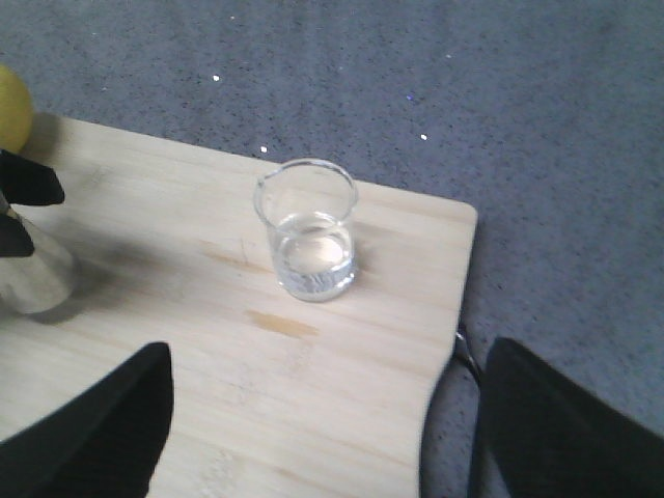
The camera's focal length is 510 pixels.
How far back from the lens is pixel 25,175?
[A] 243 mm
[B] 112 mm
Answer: [A] 243 mm
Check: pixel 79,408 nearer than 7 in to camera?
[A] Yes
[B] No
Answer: [A] Yes
